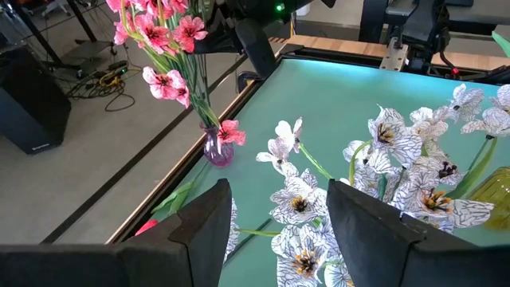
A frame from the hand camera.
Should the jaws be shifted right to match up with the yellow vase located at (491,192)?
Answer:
Yes
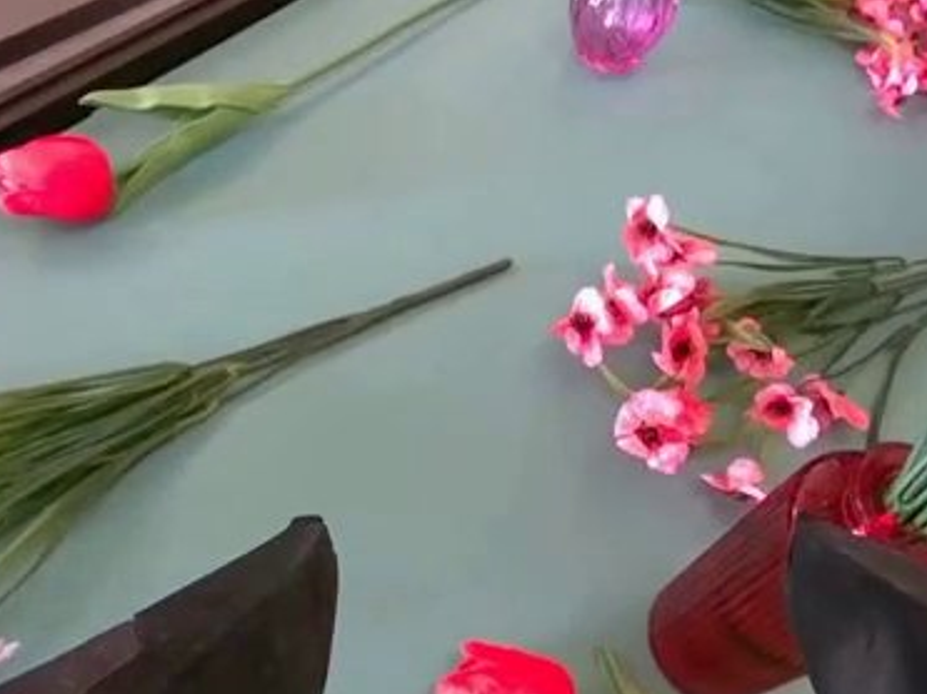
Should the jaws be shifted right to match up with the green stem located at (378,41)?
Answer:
No
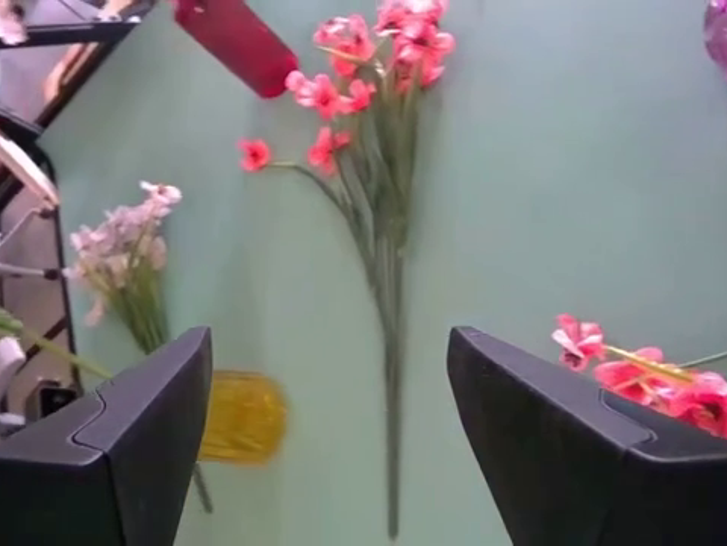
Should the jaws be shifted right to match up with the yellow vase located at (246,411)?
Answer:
No
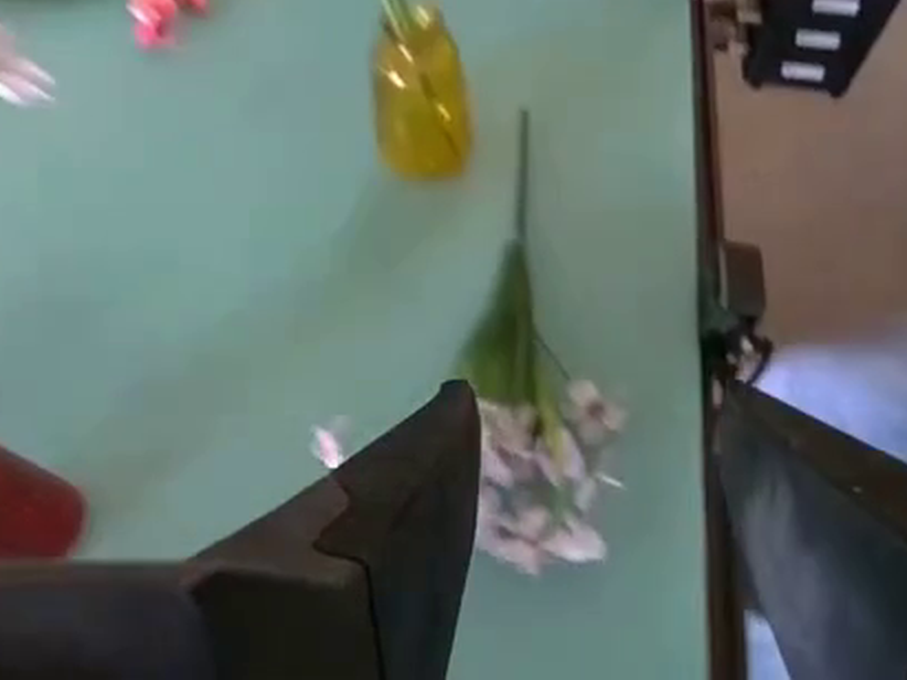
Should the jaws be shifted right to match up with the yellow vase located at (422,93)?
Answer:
No
